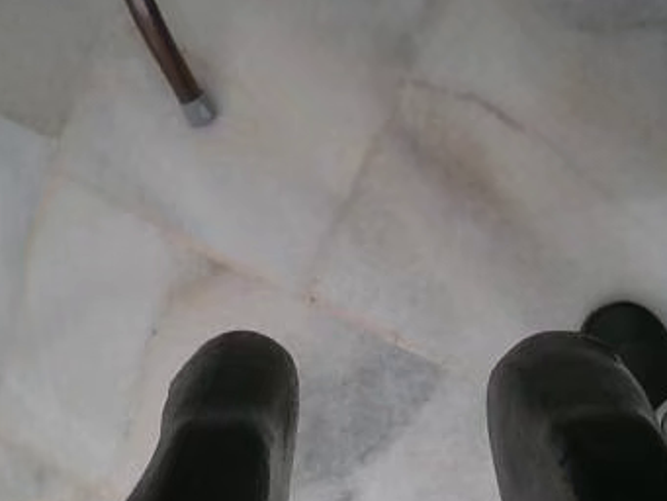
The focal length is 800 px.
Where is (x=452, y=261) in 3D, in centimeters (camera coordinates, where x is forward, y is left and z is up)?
(61.0, -9.1, -0.9)

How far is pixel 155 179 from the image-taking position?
0.672 metres

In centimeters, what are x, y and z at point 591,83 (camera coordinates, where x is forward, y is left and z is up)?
(59.2, -18.7, 11.9)

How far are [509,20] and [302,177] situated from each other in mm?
193

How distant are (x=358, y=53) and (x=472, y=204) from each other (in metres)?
0.146

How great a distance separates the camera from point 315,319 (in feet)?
2.091

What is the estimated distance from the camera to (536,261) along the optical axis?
59.5cm

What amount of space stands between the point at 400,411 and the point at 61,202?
1.112 feet

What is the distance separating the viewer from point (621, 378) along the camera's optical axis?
3.55 inches

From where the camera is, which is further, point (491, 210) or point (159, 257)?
point (159, 257)

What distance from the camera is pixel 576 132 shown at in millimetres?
592

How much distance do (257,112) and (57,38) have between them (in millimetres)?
192

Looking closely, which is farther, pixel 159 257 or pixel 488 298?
pixel 159 257

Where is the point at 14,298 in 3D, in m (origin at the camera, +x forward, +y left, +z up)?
(0.708, 0.282, -0.043)

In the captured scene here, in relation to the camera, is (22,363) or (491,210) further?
(22,363)

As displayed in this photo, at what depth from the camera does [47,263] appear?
69.9 cm

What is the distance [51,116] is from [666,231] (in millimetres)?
504

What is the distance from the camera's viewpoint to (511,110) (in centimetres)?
60.4

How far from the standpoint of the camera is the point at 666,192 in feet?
1.890

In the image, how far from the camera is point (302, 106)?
25.28 inches

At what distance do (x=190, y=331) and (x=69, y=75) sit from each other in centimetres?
24.1
